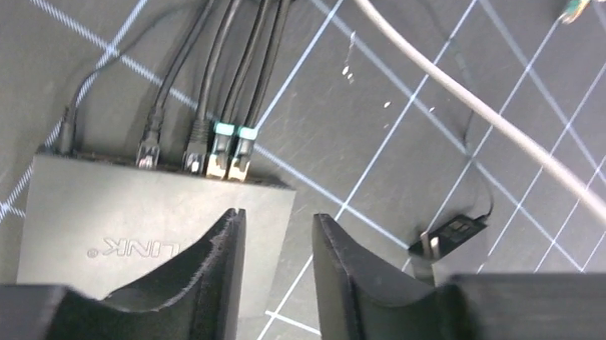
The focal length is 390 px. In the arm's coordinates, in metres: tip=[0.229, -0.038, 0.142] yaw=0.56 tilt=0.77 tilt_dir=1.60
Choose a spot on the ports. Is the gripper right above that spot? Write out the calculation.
Ports: at (180, 164)
Where the gripper would land: (198, 163)
Gap right in the picture ≈ -0.008 m
Gap up in the picture ≈ -0.002 m
Picture right, in the arm's axes = (cos(yaw), sin(yaw)) = (cos(0.56), sin(0.56)) = (0.847, 0.531)
Picture up, in the arm's axes = (-sin(yaw), cos(yaw)) = (-0.531, 0.847)
Move = gap right × picture right + gap up × picture up = -0.008 × (0.847, 0.531) + (-0.002) × (-0.531, 0.847) = (-0.006, -0.006) m
Goal = tip + move = (0.229, -0.038) + (-0.006, -0.006) = (0.223, -0.044) m
Length of the move = √((-0.006)² + (-0.006)²) = 0.008 m
Lined up (within 0.02 m)? 0.008 < 0.02, so yes
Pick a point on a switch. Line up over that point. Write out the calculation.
Switch: at (136, 221)
Where the gripper would land: (198, 163)
Gap right in the picture ≈ -0.041 m
Gap up in the picture ≈ -0.030 m
Picture right, in the arm's axes = (cos(yaw), sin(yaw)) = (cos(0.56), sin(0.56)) = (0.847, 0.531)
Picture up, in the arm's axes = (-sin(yaw), cos(yaw)) = (-0.531, 0.847)
Move = gap right × picture right + gap up × picture up = -0.041 × (0.847, 0.531) + (-0.030) × (-0.531, 0.847) = (-0.019, -0.047) m
Goal = tip + move = (0.229, -0.038) + (-0.019, -0.047) = (0.210, -0.085) m
Length of the move = √((-0.019)² + (-0.047)²) = 0.051 m
Lined up to begin with (within 0.02 m)? 0.051 ≥ 0.02, so no
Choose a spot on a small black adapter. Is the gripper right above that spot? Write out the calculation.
Small black adapter: at (453, 232)
Where the gripper would land: (198, 163)
Gap right in the picture ≈ 0.245 m
Gap up in the picture ≈ -0.092 m
Picture right, in the arm's axes = (cos(yaw), sin(yaw)) = (cos(0.56), sin(0.56)) = (0.847, 0.531)
Picture up, in the arm's axes = (-sin(yaw), cos(yaw)) = (-0.531, 0.847)
Move = gap right × picture right + gap up × picture up = 0.245 × (0.847, 0.531) + (-0.092) × (-0.531, 0.847) = (0.256, 0.052) m
Goal = tip + move = (0.229, -0.038) + (0.256, 0.052) = (0.485, 0.014) m
Length of the move = √(0.256² + 0.052²) = 0.261 m
Lined up (within 0.02 m)? 0.261 ≥ 0.02, so no
